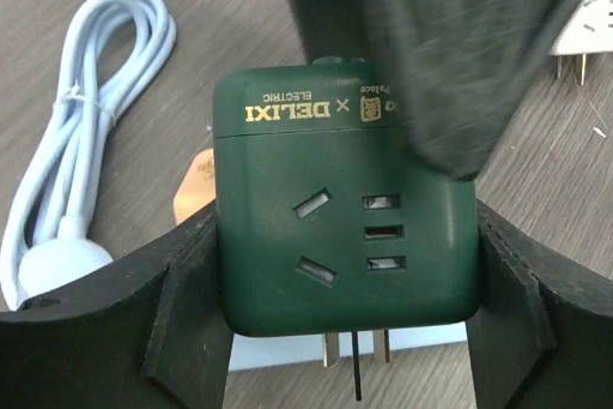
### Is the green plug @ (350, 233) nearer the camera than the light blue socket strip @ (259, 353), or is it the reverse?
It looks like the green plug is nearer.

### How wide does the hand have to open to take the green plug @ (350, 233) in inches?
Just about 2 inches.

